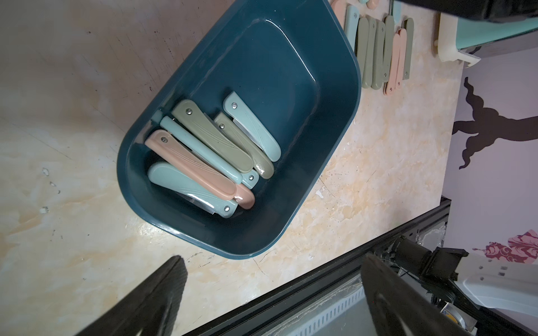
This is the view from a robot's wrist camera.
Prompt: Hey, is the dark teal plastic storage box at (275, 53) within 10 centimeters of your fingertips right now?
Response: No

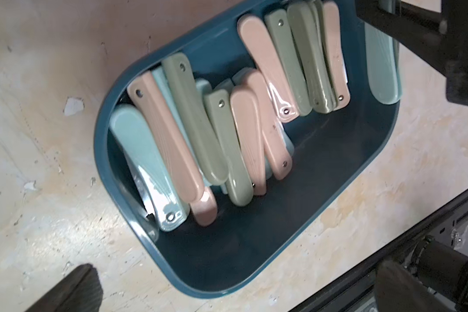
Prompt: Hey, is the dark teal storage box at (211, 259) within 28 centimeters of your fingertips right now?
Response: Yes

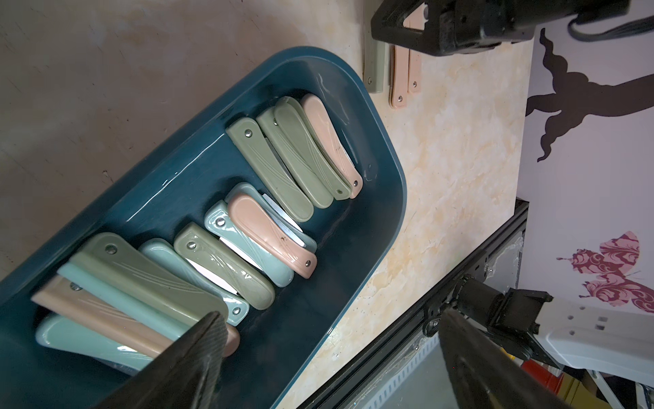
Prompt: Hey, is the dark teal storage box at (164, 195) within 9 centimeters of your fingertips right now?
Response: No

